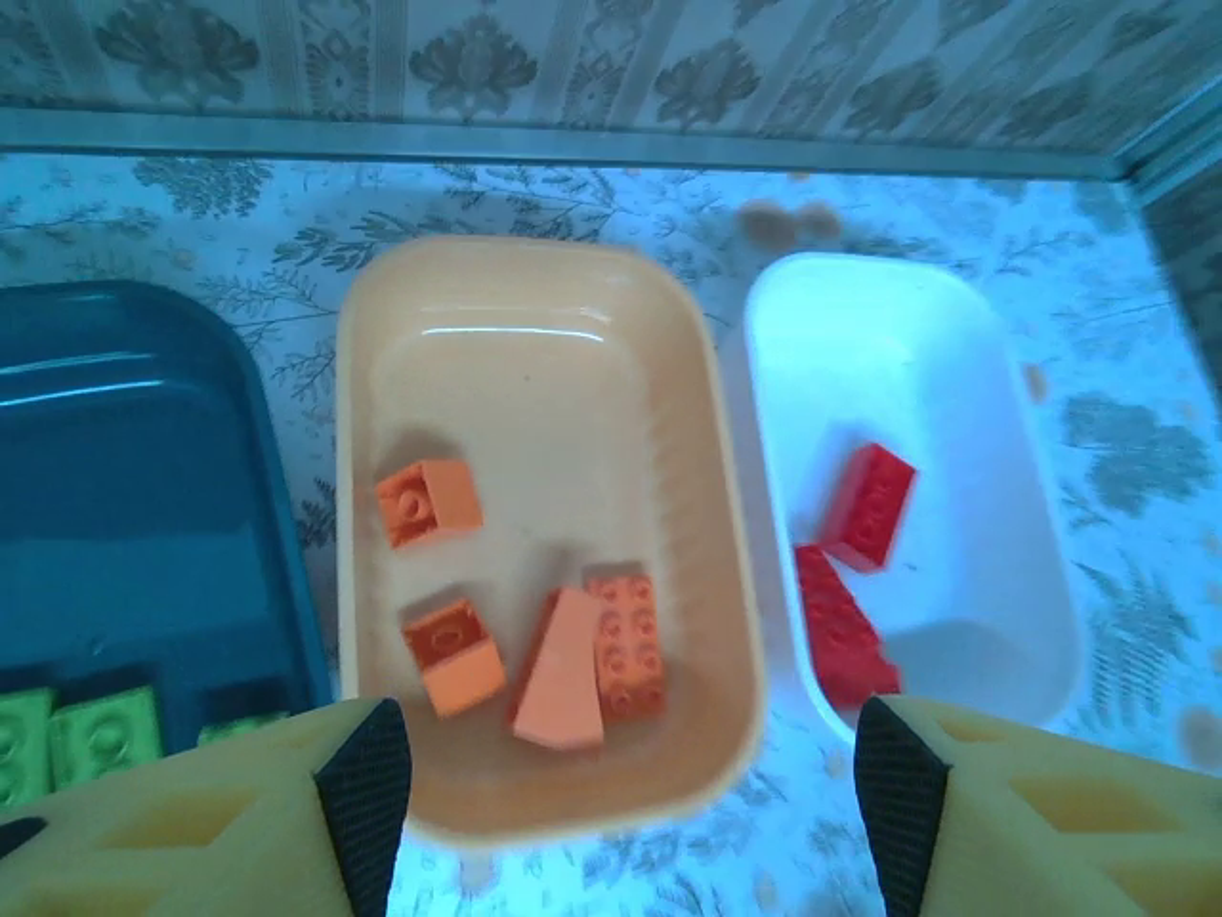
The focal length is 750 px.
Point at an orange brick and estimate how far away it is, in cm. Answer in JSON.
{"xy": [625, 644], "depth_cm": 34.2}
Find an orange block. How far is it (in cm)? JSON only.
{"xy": [455, 654], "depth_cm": 30.1}
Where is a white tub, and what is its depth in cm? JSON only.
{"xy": [850, 352], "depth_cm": 44.3}
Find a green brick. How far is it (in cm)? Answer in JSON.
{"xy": [100, 736], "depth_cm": 27.3}
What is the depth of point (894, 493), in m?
0.397
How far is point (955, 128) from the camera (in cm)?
54.6
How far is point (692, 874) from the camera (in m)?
0.335
